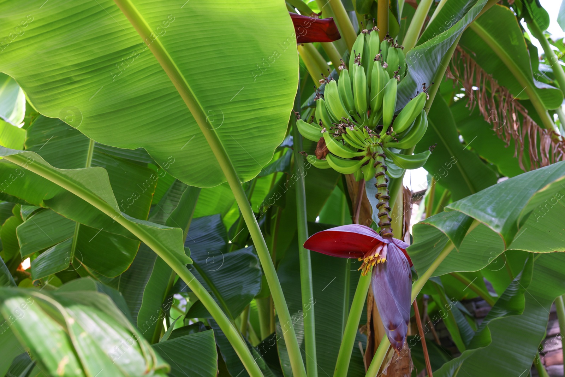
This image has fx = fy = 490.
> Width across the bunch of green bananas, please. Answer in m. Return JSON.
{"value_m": 0.30}
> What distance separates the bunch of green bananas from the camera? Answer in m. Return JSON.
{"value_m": 1.22}
